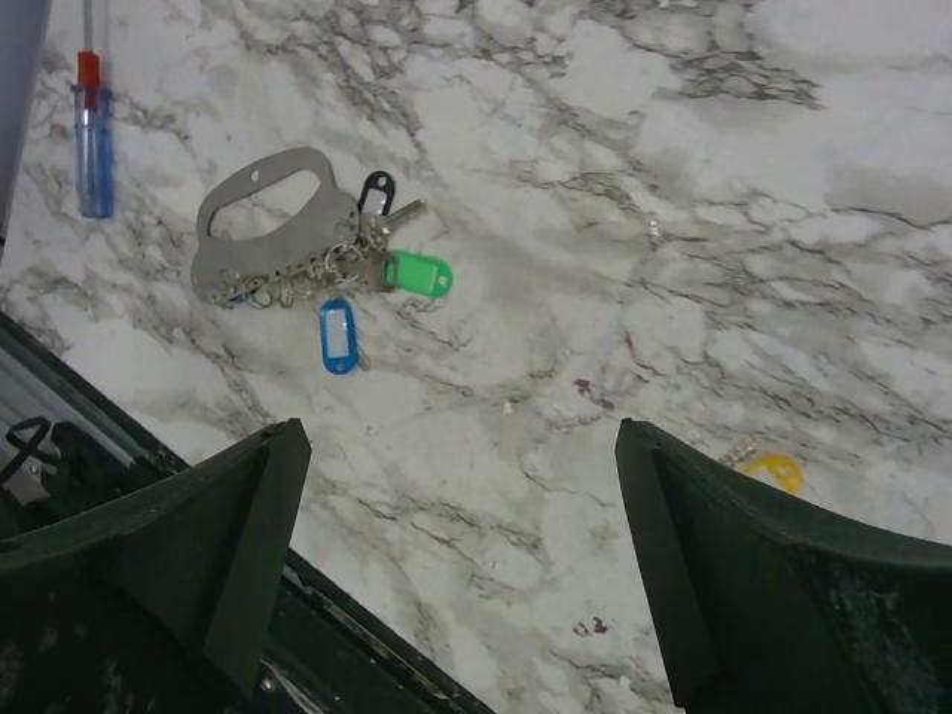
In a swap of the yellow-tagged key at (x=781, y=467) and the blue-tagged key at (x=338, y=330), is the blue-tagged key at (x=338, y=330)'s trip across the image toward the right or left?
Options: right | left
right
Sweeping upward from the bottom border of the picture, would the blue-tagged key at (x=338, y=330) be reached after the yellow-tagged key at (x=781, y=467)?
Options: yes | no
yes
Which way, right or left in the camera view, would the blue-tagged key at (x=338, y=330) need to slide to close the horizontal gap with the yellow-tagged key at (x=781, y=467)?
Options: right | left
right
